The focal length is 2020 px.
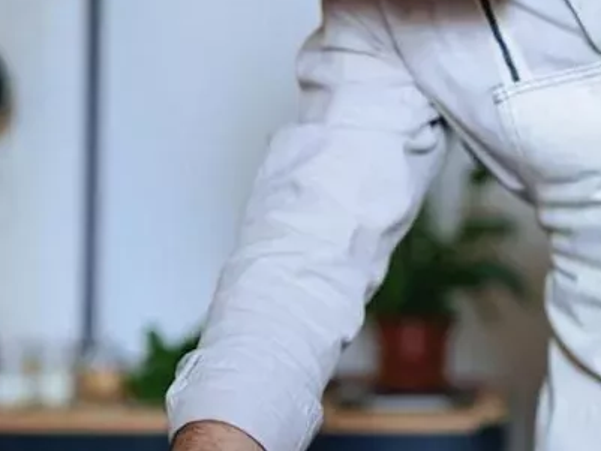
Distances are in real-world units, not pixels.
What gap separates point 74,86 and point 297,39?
1.24 ft

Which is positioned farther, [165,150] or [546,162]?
[165,150]

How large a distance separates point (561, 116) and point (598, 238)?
0.41 feet

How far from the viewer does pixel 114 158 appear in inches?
135

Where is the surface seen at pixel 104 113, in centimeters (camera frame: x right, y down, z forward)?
(-33, -19, 343)

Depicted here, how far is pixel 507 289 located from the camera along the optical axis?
3.29 meters

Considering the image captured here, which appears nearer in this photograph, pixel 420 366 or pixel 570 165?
pixel 570 165

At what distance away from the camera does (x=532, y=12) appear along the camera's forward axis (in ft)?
5.43

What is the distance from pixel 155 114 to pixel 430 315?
0.64 metres

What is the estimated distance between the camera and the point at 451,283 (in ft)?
10.1

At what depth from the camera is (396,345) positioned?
3083mm

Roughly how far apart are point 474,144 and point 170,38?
171 cm

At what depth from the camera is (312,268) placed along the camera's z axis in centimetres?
162

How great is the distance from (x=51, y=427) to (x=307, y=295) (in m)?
1.40

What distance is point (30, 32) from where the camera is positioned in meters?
3.41

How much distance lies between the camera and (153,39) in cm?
341

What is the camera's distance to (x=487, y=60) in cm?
167

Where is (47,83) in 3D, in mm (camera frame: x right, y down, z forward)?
(-419, -238, 3410)

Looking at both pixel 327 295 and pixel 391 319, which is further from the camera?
pixel 391 319

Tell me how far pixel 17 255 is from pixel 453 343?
737 millimetres

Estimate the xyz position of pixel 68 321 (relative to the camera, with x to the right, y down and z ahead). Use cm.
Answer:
(-38, 16, 341)
